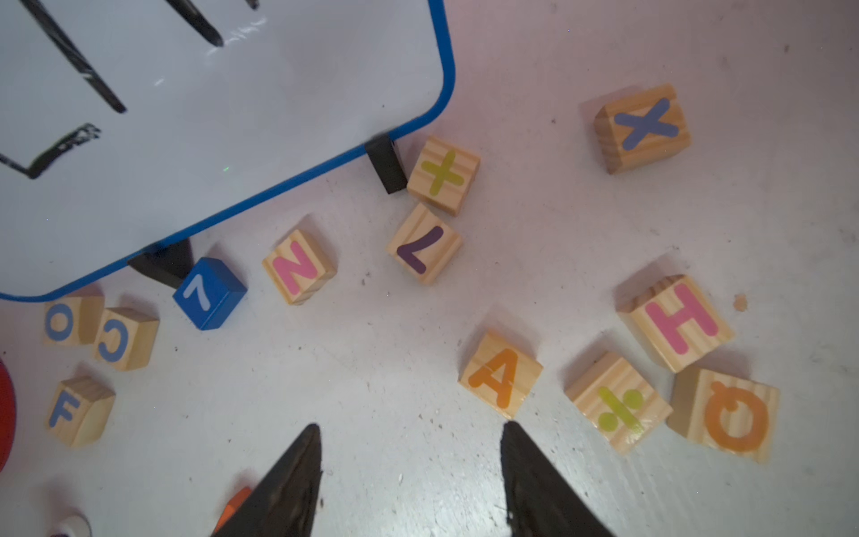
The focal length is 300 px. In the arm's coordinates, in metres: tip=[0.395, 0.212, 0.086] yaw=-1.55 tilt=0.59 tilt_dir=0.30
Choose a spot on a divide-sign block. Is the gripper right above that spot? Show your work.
Divide-sign block: pixel (618, 402)
Going straight down, the gripper lands at: (445, 379)
Gap right in the image ≈ 0.083 m
Gap up in the image ≈ -0.003 m
Image right, in the arm's axes = (cos(yaw), sin(yaw)) = (cos(-1.55), sin(-1.55)) = (0.021, -1.000)
Image up, in the arm's axes = (-sin(yaw), cos(yaw)) = (1.000, 0.021)
Move = gap right * image right + gap up * image up = 0.083 * (0.021, -1.000) + (-0.003) * (1.000, 0.021) = (-0.001, -0.083) m
New position = tip + move = (0.395, 0.212) + (-0.001, -0.083) = (0.394, 0.129) m
Length of the move = sqrt((-0.001)^2 + (-0.083)^2) = 0.083 m
Lined up (within 0.02 m)? 0.083 >= 0.02, so no
